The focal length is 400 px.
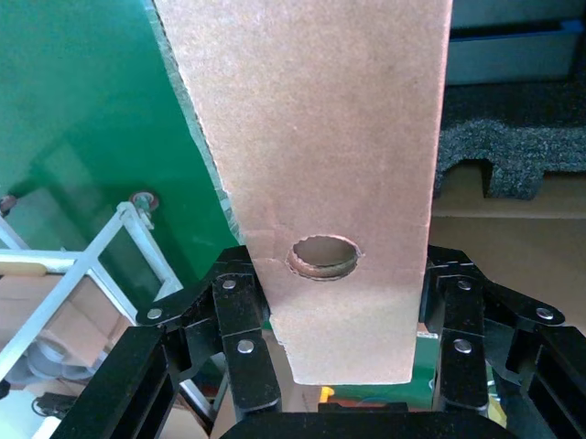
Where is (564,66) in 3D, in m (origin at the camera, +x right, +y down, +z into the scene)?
(0.233, -0.132, 0.330)

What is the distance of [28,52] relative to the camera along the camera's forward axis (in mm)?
1186

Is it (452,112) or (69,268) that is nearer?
(452,112)

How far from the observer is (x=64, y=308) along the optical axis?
108.1 centimetres

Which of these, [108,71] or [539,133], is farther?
[108,71]

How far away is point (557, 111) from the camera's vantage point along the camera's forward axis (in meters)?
0.304

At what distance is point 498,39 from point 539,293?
21.4 cm

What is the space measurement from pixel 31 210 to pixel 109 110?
0.799 m

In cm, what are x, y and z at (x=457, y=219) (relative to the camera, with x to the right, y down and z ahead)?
(15.2, 0.0, 36.2)

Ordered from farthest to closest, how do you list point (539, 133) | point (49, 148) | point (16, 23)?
point (49, 148) > point (16, 23) > point (539, 133)

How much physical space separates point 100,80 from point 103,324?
722mm

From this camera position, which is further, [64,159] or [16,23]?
[64,159]

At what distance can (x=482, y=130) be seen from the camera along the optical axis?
1.048 ft

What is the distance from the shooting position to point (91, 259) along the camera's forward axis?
1169 millimetres

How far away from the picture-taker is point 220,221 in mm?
1525

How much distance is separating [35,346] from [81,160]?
0.693 meters

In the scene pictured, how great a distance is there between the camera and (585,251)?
0.302 metres

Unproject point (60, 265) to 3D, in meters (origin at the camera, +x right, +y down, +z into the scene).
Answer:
(-0.673, 0.135, 1.179)

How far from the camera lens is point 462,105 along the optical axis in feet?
1.097

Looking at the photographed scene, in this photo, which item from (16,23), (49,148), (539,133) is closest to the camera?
(539,133)

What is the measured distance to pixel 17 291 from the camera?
1.180 m

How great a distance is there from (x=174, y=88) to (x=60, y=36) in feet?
1.075

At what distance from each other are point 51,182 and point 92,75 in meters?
0.595
